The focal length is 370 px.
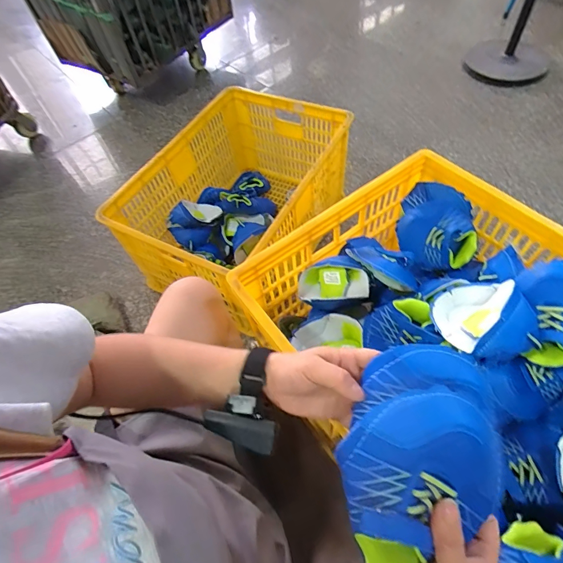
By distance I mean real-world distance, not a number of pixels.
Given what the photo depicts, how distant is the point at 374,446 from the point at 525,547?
0.339 metres

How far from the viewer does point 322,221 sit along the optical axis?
0.634 meters

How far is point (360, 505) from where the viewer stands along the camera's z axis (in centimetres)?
27.1

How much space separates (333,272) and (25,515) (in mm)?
555

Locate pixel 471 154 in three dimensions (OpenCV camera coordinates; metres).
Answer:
(0.664, -0.444, 1.278)

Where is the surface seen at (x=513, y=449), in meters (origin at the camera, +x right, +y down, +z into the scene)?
(0.345, 0.250, 0.543)

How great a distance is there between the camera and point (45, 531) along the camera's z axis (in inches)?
7.70

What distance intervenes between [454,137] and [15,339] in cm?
144.6

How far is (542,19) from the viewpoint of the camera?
5.680 ft

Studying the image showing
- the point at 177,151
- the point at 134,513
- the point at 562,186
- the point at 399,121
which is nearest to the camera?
the point at 134,513

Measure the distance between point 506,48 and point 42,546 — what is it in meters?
2.019

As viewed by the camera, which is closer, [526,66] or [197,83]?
[526,66]

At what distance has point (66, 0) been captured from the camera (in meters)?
1.555

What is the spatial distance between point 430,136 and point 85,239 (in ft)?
4.240

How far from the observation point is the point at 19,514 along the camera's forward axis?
0.191m

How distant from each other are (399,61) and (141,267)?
4.457 ft

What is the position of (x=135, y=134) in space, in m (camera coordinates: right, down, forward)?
(-0.637, -0.642, 1.598)

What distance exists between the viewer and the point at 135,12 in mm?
1323

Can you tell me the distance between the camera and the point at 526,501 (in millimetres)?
516

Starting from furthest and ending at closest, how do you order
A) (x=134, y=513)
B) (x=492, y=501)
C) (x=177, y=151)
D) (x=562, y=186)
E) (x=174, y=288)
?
1. (x=562, y=186)
2. (x=177, y=151)
3. (x=174, y=288)
4. (x=492, y=501)
5. (x=134, y=513)

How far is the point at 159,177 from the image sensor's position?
39.37 inches

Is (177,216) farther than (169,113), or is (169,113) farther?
(169,113)
